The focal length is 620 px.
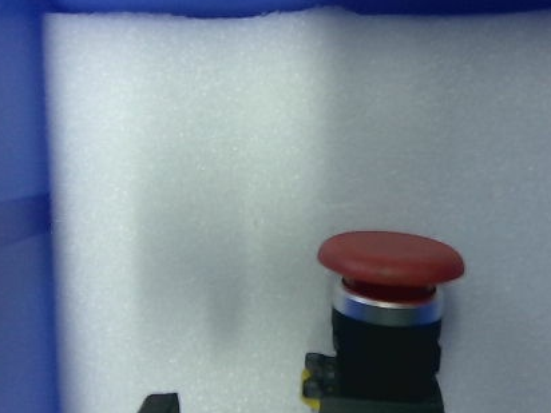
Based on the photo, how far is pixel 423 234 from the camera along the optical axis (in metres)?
0.180

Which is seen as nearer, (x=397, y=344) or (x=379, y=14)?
(x=397, y=344)

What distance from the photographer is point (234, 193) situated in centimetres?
18.4

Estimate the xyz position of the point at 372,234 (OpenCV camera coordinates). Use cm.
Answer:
(2.7, 0.8, 17.4)

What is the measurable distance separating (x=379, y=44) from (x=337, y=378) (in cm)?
9.4

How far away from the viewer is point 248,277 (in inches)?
7.34

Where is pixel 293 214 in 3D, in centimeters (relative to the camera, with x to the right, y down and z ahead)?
(0.5, 0.2, 18.3)

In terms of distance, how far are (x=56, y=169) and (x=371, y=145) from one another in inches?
3.64

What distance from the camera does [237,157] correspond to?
18.3 centimetres

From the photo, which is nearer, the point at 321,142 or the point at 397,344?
the point at 397,344

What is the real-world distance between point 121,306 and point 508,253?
11.6 cm

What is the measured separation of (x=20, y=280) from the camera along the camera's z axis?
0.175 m

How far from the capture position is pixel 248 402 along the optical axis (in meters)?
0.190

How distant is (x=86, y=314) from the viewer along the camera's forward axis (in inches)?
7.54

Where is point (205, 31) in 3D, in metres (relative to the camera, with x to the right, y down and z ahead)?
(-0.020, -0.051, 0.181)

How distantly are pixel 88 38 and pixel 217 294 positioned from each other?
84 millimetres

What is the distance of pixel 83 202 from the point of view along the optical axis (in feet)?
0.617

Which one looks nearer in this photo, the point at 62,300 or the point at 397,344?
the point at 397,344

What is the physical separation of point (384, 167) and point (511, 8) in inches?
2.34

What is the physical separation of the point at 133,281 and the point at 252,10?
0.088m

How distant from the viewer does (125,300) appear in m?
0.190
